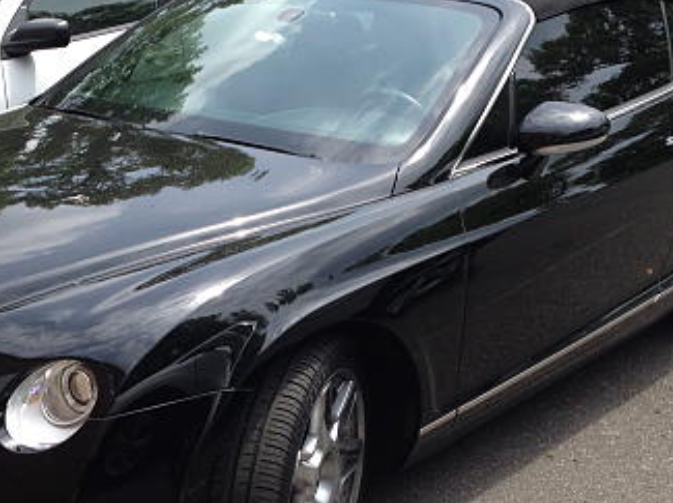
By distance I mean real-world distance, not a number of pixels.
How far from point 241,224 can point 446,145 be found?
2.45 feet

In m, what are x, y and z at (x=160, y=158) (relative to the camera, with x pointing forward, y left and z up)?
(3.81, 0.52, 0.28)

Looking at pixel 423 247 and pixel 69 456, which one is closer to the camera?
pixel 69 456

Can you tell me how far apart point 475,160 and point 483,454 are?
1084 mm

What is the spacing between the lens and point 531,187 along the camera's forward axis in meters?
3.99

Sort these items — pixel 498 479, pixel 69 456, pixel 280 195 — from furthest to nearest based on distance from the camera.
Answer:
pixel 498 479, pixel 280 195, pixel 69 456

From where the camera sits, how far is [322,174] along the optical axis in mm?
3677

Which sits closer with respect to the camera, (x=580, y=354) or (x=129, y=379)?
(x=129, y=379)

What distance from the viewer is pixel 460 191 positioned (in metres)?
3.75

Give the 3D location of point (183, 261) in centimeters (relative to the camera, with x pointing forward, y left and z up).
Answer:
(318, 38, -3)

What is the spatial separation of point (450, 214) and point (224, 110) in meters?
0.85

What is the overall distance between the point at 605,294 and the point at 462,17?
1.07m

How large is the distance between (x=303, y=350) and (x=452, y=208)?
0.75 m

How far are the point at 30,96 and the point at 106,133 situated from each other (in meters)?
1.94

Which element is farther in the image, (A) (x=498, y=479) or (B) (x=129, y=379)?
(A) (x=498, y=479)

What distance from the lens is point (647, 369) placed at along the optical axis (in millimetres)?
5214

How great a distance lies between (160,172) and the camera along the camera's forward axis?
12.1 ft

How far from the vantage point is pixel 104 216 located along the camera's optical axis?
3.40 metres

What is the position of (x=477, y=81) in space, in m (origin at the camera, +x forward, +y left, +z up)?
(3.96, -0.42, 0.51)

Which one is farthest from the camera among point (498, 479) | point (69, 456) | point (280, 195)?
point (498, 479)

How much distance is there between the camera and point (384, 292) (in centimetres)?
339

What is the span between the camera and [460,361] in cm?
372

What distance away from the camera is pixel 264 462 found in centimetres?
302
